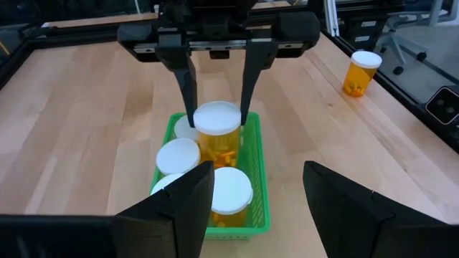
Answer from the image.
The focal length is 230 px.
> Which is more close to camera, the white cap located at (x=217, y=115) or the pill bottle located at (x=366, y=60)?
the white cap
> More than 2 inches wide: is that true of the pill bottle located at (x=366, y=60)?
no
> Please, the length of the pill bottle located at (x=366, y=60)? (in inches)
approximately 3.0 inches
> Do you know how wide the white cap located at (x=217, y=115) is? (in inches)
approximately 1.7 inches
